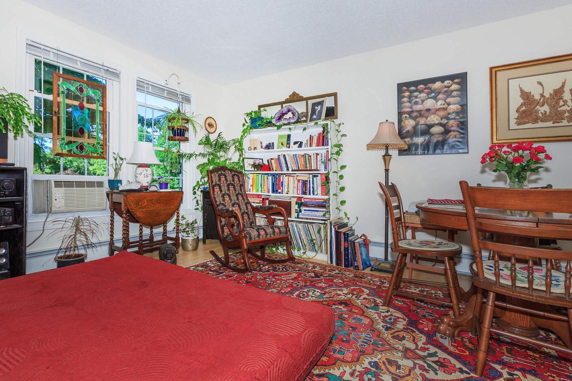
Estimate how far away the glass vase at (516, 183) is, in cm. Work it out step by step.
Edges: (506, 180), (529, 186)
True size ≈ 14.6 cm
Size in the image = √((529 - 506)² + (186 - 180)²) = 24 px
Focal length ≈ 280 px
Depth = focal length × true size / size in the image = 280 × 14.6 / 24 = 170.3 cm
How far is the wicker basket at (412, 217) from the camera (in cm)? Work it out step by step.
Edges: (404, 218), (420, 218)
True size ≈ 14.5 cm
Size in the image = 420 - 404 = 16 px
Depth = focal length × true size / size in the image = 280 × 14.5 / 16 = 253.8 cm
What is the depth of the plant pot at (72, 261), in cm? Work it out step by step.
Edges: (55, 261), (86, 256)
True size ≈ 28.9 cm
Size in the image = √((86 - 55)² + (261 - 256)²) = 31 px
Depth = focal length × true size / size in the image = 280 × 28.9 / 31 = 261.0 cm
